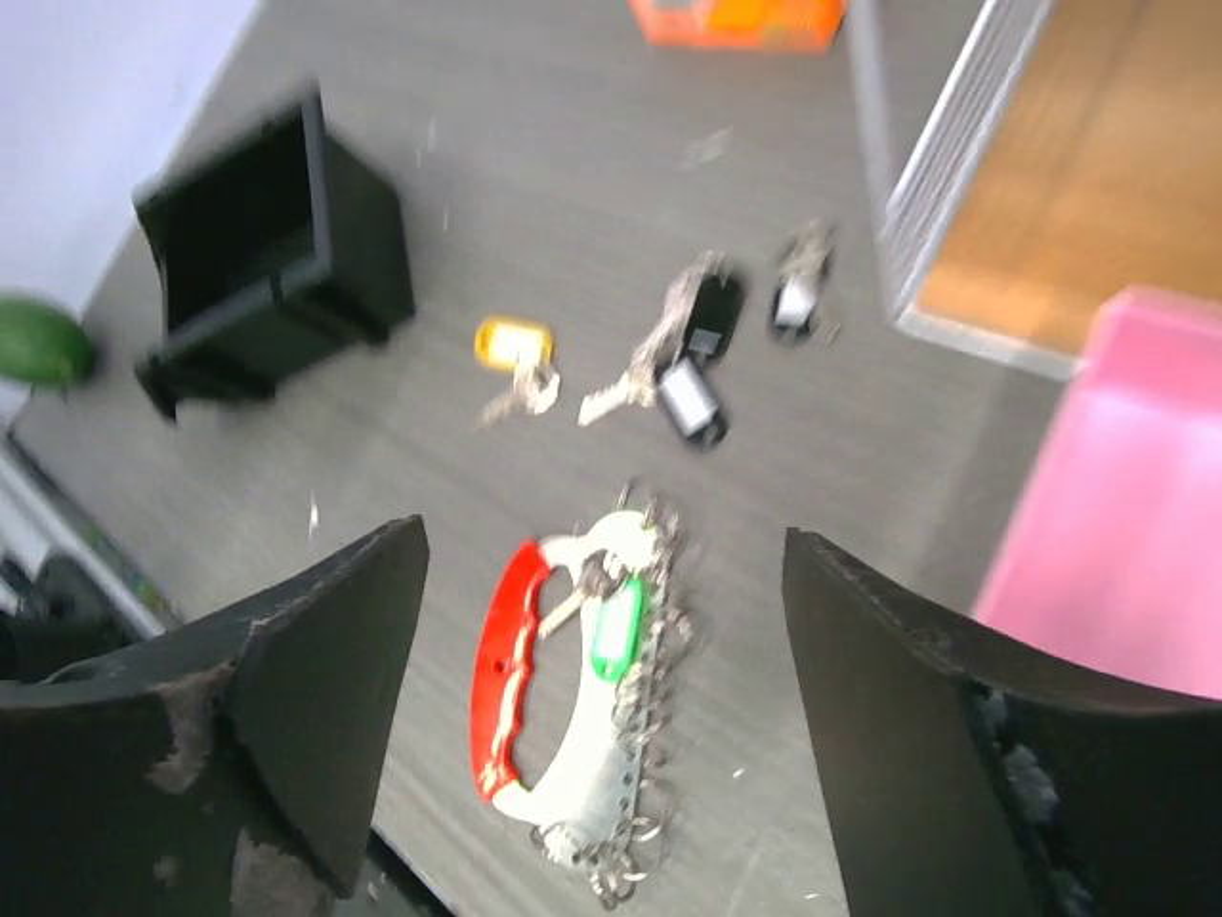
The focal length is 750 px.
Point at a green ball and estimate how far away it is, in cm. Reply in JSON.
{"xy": [48, 352], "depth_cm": 51.0}
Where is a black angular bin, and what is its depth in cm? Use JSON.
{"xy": [277, 247], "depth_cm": 48.7}
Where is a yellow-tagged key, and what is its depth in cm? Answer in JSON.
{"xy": [506, 342], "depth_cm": 39.1}
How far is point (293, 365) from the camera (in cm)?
44.0
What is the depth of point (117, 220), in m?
0.597
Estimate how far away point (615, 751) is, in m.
0.319
